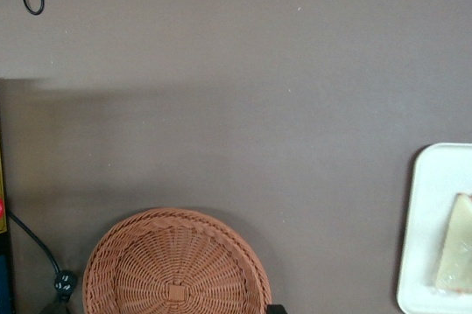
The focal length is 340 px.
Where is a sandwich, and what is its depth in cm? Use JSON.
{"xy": [454, 252], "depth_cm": 49.9}
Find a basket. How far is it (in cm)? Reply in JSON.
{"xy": [175, 248], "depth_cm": 54.3}
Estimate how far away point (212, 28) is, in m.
0.499
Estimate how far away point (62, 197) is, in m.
0.571
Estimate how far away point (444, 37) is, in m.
0.462
